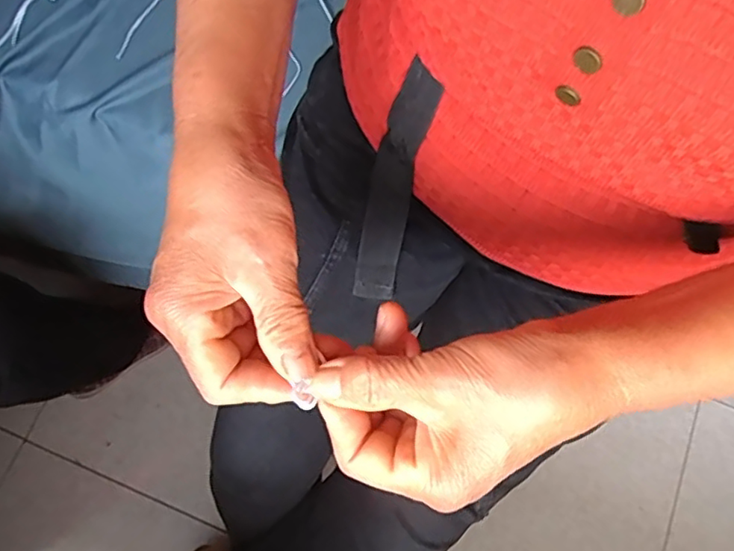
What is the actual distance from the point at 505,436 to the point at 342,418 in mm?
74

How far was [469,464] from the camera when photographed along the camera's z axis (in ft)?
0.813

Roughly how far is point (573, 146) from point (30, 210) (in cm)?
59.9

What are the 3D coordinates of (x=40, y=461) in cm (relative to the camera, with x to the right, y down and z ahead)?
(-53.2, 30.4, 93.3)

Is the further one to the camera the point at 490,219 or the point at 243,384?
the point at 490,219

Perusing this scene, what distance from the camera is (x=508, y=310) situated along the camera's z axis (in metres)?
0.472

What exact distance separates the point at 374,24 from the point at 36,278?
62.9 centimetres

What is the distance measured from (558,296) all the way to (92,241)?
546 millimetres

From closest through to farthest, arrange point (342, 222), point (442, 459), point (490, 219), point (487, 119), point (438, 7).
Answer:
point (442, 459) → point (438, 7) → point (487, 119) → point (490, 219) → point (342, 222)

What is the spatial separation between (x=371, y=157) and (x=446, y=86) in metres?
0.113

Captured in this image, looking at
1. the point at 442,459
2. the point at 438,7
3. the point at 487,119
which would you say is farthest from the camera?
the point at 487,119

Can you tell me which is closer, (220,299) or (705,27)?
(705,27)

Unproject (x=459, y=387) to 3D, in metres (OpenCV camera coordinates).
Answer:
(0.038, 0.046, 0.242)

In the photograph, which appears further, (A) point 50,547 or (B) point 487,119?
(A) point 50,547

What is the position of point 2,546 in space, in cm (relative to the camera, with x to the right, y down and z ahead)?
(-56.8, 42.3, 88.9)

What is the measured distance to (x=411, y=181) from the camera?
0.417 m

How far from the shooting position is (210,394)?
0.879 feet

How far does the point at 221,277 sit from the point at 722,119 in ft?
0.712

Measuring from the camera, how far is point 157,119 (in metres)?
0.606

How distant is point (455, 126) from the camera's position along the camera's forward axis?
1.198 ft

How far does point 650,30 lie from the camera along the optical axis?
22.4cm

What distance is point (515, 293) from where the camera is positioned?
1.548 feet

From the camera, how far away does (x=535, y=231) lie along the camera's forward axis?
0.377 m
